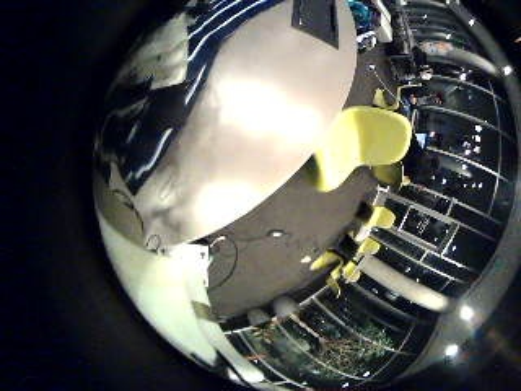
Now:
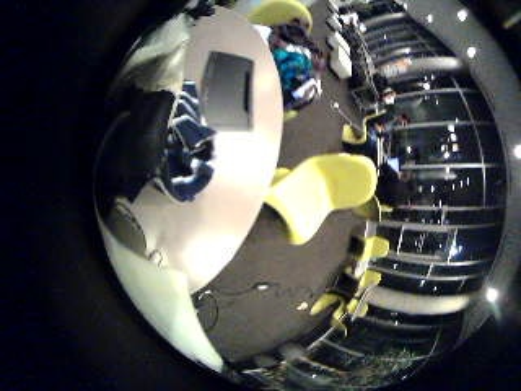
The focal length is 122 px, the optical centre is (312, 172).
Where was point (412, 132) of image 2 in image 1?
[441, 117]
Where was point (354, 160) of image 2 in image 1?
[396, 117]
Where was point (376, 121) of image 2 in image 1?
[411, 92]
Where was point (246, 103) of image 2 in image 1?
[333, 23]
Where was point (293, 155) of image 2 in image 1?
hidden
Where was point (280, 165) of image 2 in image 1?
hidden
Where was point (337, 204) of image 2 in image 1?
[366, 160]
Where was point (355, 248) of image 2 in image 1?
[364, 213]
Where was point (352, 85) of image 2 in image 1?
[389, 52]
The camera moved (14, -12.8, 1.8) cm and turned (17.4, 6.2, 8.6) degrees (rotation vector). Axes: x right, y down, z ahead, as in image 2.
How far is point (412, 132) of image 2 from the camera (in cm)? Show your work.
Same point in image 1: (441, 117)
Lens distortion: too large to triangulate
Depth by eye ≈ 306.8 cm
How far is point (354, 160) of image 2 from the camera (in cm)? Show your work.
Same point in image 1: (396, 117)
Lens distortion: too large to triangulate
Depth by eye ≈ 74.2 cm
